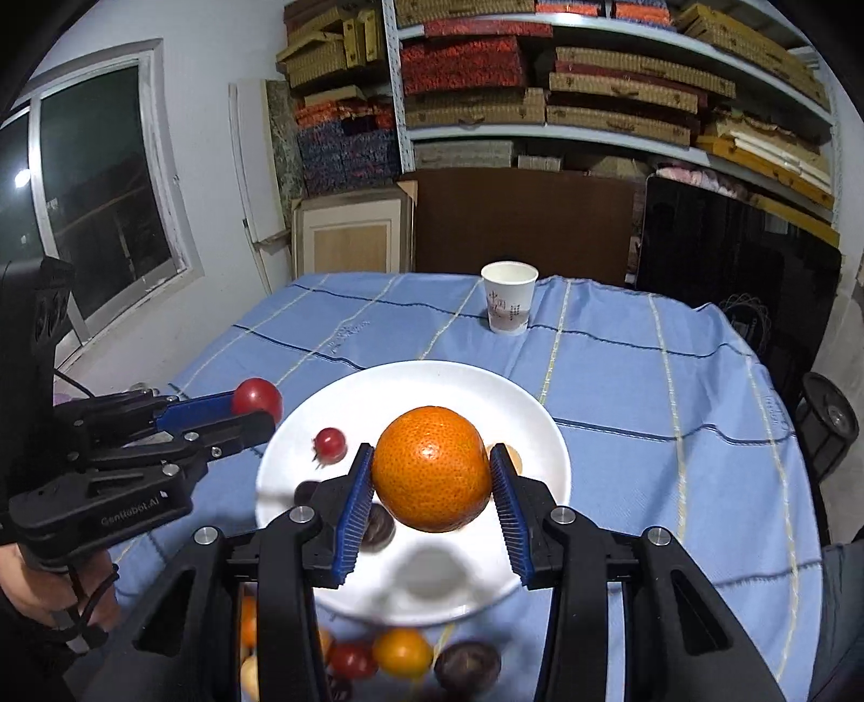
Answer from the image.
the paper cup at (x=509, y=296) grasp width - 2.4 inches
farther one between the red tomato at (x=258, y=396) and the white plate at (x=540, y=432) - the white plate
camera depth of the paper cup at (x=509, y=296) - 15.6 inches
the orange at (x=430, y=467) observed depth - 4.1 inches
